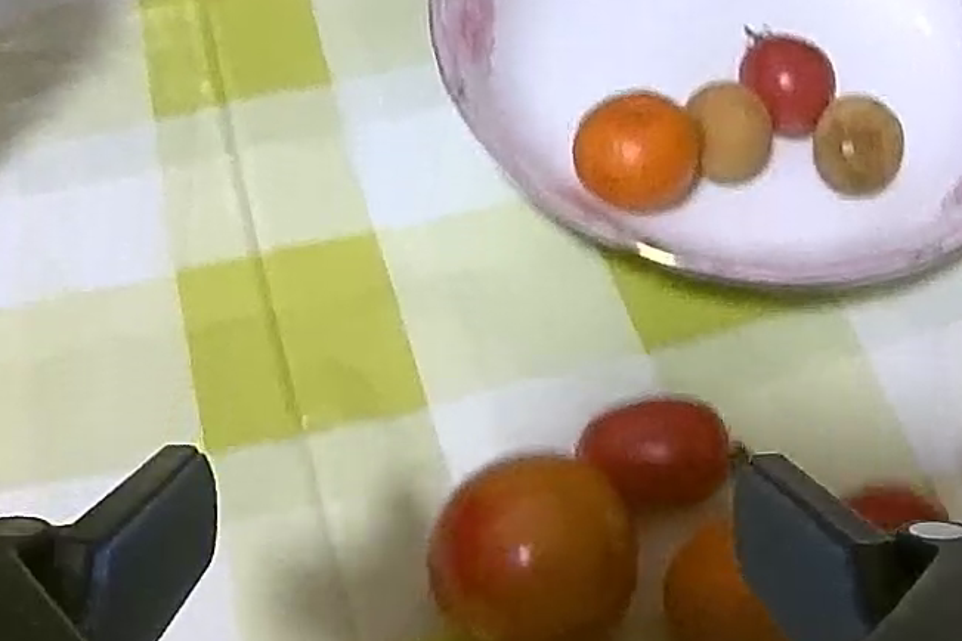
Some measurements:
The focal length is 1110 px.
[request] To grasp the orange at (x=636, y=144), what opening width is needed? A rough figure will do.
[reply] 0.03 metres.
[request] Range to the orange at (x=636, y=144)? A rough figure will do.
[reply] 0.28 metres.
